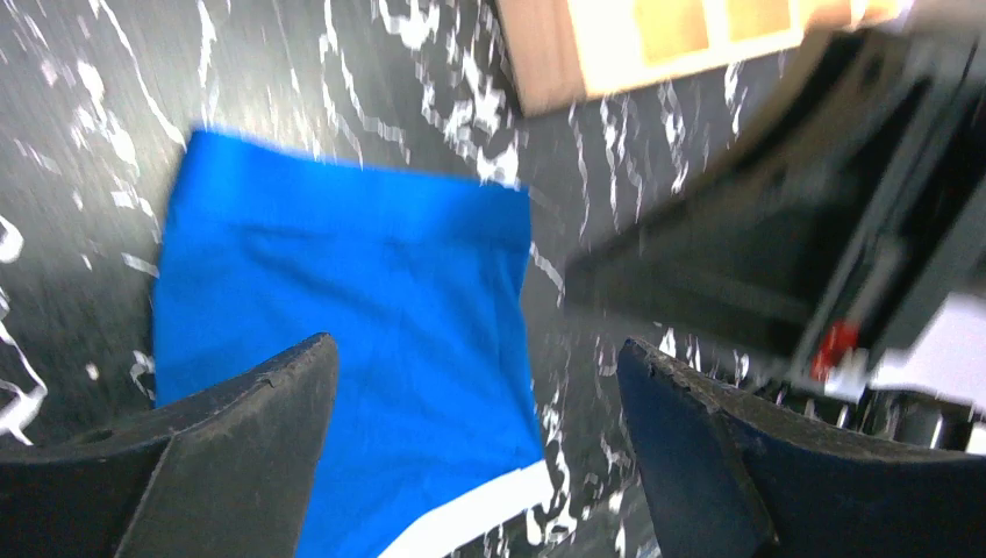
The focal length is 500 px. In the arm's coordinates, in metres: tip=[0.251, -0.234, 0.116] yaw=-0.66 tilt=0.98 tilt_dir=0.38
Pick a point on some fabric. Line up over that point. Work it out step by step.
Fabric: pixel (374, 256)
Spot straight below the gripper: (349, 309)
Gap right in the image ≈ 0.012 m
Gap up in the image ≈ 0.023 m
Image right, in the arm's axes = (cos(yaw), sin(yaw)) = (cos(-0.66), sin(-0.66)) = (0.790, -0.613)
Image up, in the arm's axes = (-sin(yaw), cos(yaw)) = (0.613, 0.790)
Move = gap right · image right + gap up · image up = 0.012 · (0.790, -0.613) + 0.023 · (0.613, 0.790) = (0.024, 0.011) m
Goal = tip + move = (0.251, -0.234) + (0.024, 0.011) = (0.275, -0.223) m
Distance to move = √(0.024² + 0.011²) = 0.026 m
Lined up before moving (within 0.02 m)? 0.026 ≥ 0.02, so no
